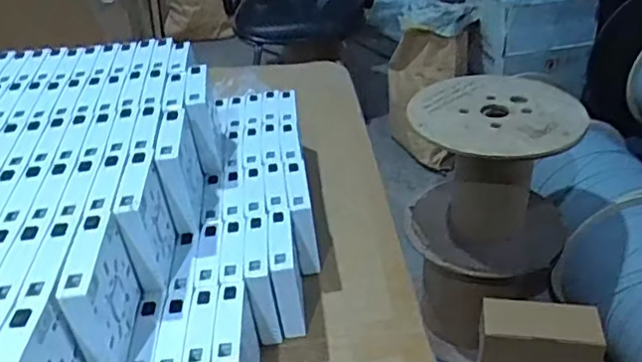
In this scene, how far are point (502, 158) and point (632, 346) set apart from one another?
0.45 metres

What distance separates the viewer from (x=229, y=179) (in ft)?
2.05

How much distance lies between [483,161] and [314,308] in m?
0.62

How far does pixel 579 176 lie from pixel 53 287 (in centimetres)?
133.7

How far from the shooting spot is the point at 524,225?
1362 millimetres

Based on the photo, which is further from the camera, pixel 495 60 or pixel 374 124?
pixel 374 124

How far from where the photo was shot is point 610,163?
1.48 metres

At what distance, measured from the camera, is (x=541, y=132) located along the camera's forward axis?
112.5 cm

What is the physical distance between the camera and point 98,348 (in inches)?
16.03

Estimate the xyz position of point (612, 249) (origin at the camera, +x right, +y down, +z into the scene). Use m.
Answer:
(0.645, 0.151, 1.330)

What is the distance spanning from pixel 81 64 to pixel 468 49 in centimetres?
157.7

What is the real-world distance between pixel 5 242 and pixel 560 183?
1313 millimetres

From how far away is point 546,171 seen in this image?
58.28 inches

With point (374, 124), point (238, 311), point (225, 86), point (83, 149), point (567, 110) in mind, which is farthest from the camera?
point (374, 124)

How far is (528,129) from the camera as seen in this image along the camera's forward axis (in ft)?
3.73

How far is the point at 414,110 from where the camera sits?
3.876 ft

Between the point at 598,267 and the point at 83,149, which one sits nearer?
the point at 83,149

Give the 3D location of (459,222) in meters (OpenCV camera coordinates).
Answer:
(0.318, 0.095, 1.379)

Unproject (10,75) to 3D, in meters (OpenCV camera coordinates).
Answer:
(-0.344, -0.117, 0.666)

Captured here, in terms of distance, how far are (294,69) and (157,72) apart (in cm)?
42.6

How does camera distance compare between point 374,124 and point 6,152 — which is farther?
point 374,124

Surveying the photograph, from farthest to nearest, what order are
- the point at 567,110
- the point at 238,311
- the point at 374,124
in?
the point at 374,124
the point at 567,110
the point at 238,311

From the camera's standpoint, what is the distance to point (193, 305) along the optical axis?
0.48 meters
